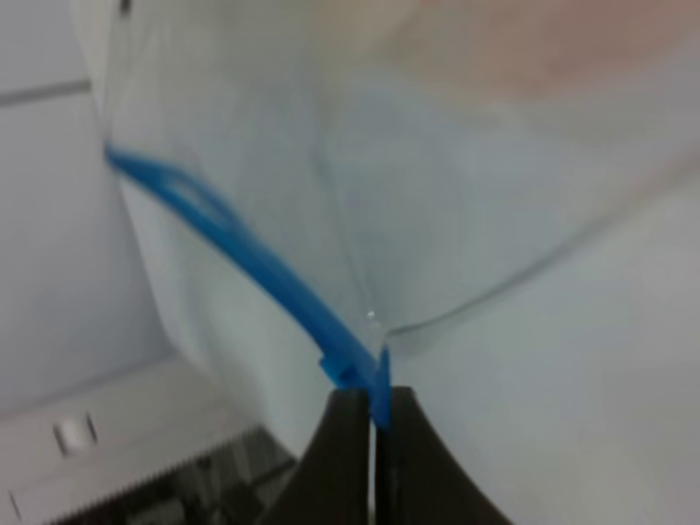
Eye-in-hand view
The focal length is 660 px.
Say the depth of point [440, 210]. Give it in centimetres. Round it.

29 cm

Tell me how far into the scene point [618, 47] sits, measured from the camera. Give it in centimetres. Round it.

20 cm

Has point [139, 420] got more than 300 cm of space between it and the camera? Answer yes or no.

no

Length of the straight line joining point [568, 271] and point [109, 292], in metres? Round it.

0.73 m

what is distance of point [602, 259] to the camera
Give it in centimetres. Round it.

23 cm

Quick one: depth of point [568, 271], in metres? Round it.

0.25 m

